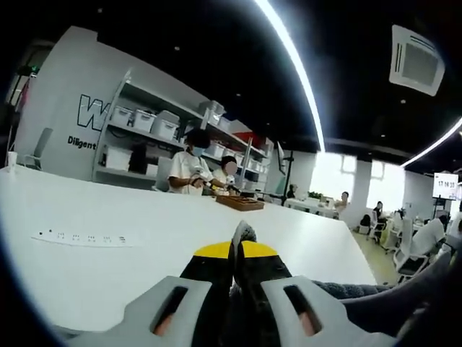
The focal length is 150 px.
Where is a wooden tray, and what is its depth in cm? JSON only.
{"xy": [238, 202], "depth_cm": 102.9}
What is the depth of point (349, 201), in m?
4.260
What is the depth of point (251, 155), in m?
4.570
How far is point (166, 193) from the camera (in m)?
0.950
